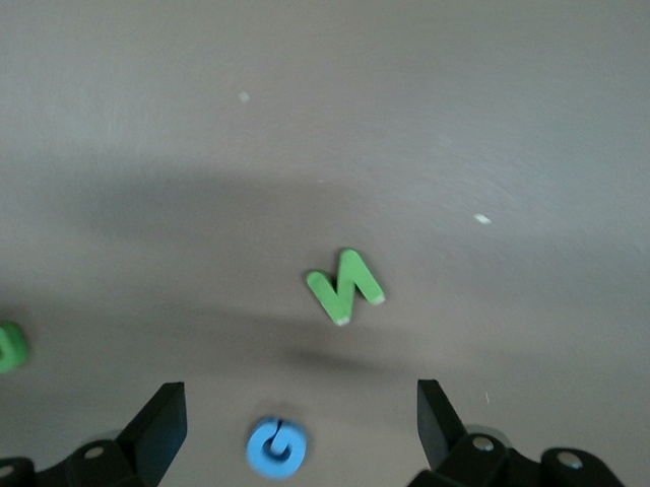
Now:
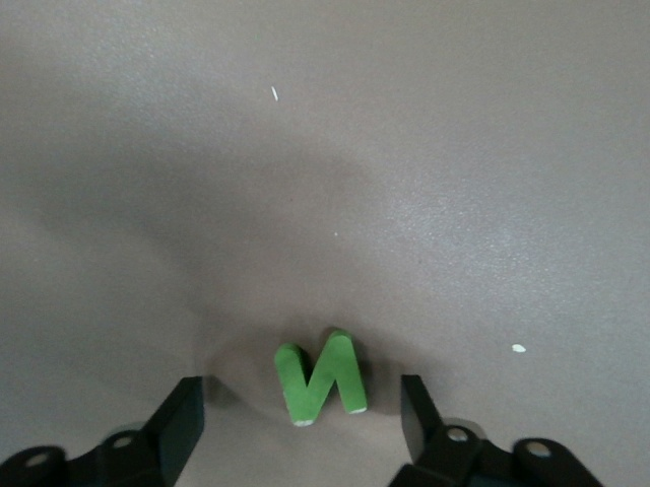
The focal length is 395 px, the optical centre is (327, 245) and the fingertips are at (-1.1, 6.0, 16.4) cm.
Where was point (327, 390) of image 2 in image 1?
[352, 292]
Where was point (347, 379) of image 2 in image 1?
[363, 280]
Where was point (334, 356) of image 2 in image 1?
[349, 266]
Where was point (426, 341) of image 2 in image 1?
[412, 236]
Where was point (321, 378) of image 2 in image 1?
[345, 286]
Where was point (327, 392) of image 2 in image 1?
[352, 294]
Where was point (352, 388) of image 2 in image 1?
[369, 284]
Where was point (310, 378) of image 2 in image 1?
[337, 288]
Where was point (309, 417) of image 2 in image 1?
[345, 316]
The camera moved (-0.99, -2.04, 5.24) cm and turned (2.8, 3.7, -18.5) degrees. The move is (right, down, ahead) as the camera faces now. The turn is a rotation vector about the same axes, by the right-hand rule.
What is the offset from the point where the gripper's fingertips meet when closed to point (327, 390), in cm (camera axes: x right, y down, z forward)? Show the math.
Match in image 1: (352, 292)
Lens distortion: small
Corrected for the turn = (352, 292) rotated by (-2.8, -3.7, 18.5) degrees = (308, 313)
Parallax in y = 313 - 390 = -77 px
Pixels from centre = 313 - 245 = 68 px
Depth = (focal length * move down - pixels from centre * move ahead) / parallax = (395 * (-2.04) - 68 * 5.24) / (-77) = (-805.8 - 356.32) / (-77) = -1162.12 / (-77) = 15.1 cm
Right of the camera = (x - centre x) * depth / focal length = (327 - 327) * 15.1 / 395 = 0.0 cm
Down from the camera = (y - centre y) * depth / focal length = (390 - 245) * 15.1 / 395 = 5.5 cm
From the fingertips = (right, down, depth) - fingertips = (0.0, 5.5, 15.1) - (-1.1, 6.0, 16.4) = (1.1, -0.5, -1.3) cm
Between the fingers? yes
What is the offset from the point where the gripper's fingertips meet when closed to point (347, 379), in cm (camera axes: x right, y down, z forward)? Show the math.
Match in image 1: (363, 280)
Lens distortion: small
Corrected for the turn = (363, 280) rotated by (-2.8, -3.7, 18.5) degrees = (322, 305)
Parallax in y = 305 - 379 = -74 px
Pixels from centre = 305 - 245 = 60 px
Depth = (focal length * move down - pixels from centre * move ahead) / parallax = (395 * (-2.04) - 60 * 5.24) / (-74) = (-805.8 - 314.4) / (-74) = -1120.2 / (-74) = 15.1 cm
Right of the camera = (x - centre x) * depth / focal length = (347 - 327) * 15.1 / 395 = 0.8 cm
Down from the camera = (y - centre y) * depth / focal length = (379 - 245) * 15.1 / 395 = 5.1 cm
From the fingertips = (right, down, depth) - fingertips = (0.8, 5.1, 15.1) - (-1.1, 6.0, 16.4) = (1.9, -0.9, -1.3) cm
Between the fingers? yes
